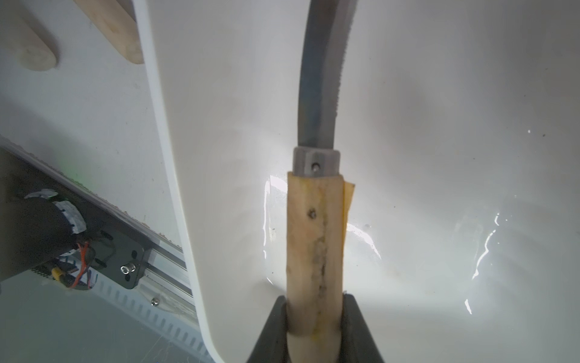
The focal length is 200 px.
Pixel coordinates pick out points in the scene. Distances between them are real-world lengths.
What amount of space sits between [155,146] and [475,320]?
326 mm

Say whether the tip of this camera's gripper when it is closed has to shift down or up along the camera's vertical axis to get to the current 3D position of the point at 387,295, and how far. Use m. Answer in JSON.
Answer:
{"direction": "down", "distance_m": 0.045}

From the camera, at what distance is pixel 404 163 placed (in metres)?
0.16

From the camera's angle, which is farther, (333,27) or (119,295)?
(119,295)

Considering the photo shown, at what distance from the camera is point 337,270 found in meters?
0.07

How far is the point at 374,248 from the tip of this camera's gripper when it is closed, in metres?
0.11

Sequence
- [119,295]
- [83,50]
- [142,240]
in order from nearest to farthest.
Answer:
1. [83,50]
2. [142,240]
3. [119,295]

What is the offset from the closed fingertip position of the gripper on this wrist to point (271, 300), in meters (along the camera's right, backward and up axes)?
(-0.031, -0.102, -0.051)

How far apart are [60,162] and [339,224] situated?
30.1 centimetres

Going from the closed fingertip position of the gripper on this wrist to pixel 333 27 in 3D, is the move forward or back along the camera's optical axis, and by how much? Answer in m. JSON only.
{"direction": "back", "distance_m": 0.033}

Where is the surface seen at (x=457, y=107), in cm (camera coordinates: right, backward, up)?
(11.4, -14.5, 5.3)

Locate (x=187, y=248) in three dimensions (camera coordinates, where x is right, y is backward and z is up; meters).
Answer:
(-0.070, -0.129, -0.037)

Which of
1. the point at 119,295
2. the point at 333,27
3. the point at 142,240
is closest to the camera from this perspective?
the point at 333,27

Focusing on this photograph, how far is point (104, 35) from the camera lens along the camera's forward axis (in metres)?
0.17

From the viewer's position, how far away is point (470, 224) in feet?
0.53

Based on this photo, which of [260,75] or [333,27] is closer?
[333,27]

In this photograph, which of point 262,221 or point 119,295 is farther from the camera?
point 119,295

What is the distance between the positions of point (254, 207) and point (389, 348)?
0.16 m

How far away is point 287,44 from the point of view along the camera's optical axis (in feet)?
0.48

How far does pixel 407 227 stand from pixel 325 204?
0.14m

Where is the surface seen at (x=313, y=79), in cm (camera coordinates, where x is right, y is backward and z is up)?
(0.5, -6.5, 3.2)

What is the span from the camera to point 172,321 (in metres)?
0.24

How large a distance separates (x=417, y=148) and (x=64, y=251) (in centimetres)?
35.7

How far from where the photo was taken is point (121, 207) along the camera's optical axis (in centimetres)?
21.6

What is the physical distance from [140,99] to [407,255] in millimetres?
271

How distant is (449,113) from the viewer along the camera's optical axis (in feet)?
0.48

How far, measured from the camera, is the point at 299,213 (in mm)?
66
